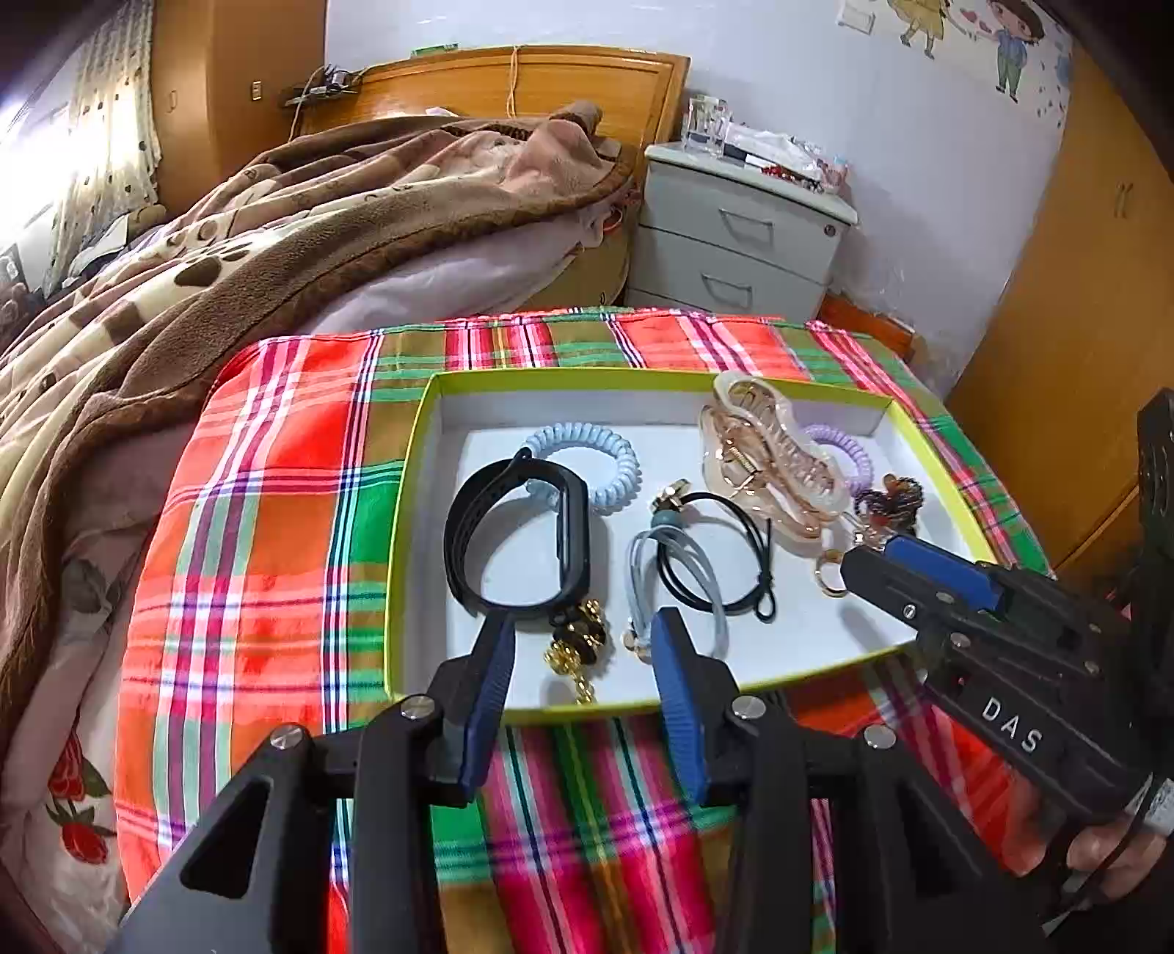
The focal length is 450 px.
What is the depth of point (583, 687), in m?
0.147
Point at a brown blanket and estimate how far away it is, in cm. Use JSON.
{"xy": [344, 187], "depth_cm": 63.1}
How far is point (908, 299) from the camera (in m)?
0.946
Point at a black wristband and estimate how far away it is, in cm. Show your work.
Position in the image: (495, 478)
Endpoints: (443, 534), (587, 531)
Apparent span = √((587 - 443)² + (534 - 531)²) = 144 px
True span ≈ 5.3 cm
Depth = focal length · true span / apparent span = 450 · 5.3 / 144 = 16.6 cm
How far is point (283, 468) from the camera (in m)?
0.187
